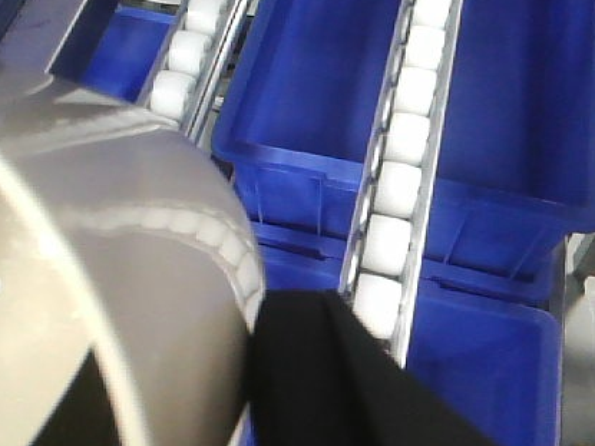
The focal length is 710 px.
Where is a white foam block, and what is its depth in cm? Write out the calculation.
Position in the image: (377, 296)
Edge pixels: (354, 302), (397, 311)
Apparent span = √((397 - 354)² + (311 - 302)²) = 44 px
Actual span ≈ 2.2 cm
Depth = focal length · actual span / apparent span = 710 · 2.2 / 44 = 35.5 cm
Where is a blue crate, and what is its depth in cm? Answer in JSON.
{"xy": [525, 155], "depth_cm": 78.6}
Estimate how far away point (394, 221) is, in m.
0.389
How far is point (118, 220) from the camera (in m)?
0.081
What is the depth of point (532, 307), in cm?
70.3
